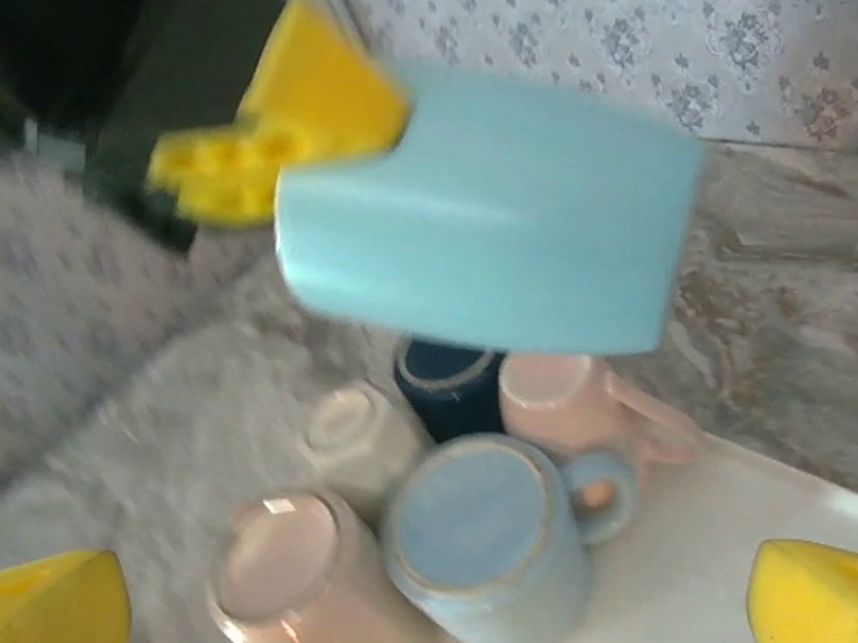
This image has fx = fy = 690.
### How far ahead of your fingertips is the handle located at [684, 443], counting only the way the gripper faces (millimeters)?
approx. 255 millimeters

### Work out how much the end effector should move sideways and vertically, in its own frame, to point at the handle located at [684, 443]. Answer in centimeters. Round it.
15 centimeters to the right; 16 centimeters down

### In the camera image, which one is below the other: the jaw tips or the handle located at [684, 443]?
the jaw tips

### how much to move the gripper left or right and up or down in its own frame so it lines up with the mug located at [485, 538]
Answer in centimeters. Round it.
3 centimeters to the right; 17 centimeters down

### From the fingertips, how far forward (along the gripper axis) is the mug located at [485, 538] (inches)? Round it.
approx. 8 inches

